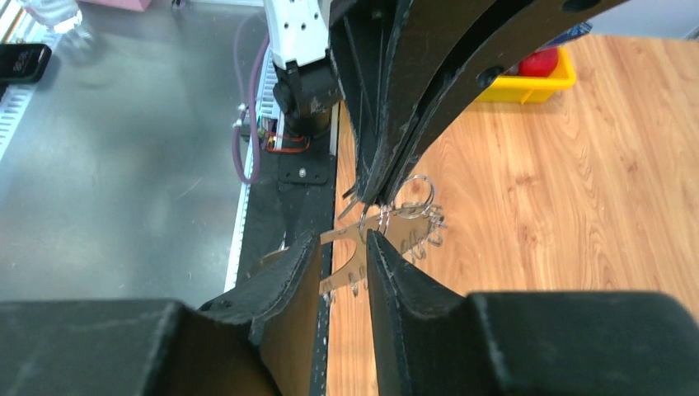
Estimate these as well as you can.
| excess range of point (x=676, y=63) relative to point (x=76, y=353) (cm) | 61.3 |
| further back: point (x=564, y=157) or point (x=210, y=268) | point (x=564, y=157) |
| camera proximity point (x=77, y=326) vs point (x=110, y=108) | point (x=77, y=326) |
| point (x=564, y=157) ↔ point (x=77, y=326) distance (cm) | 63.7 |
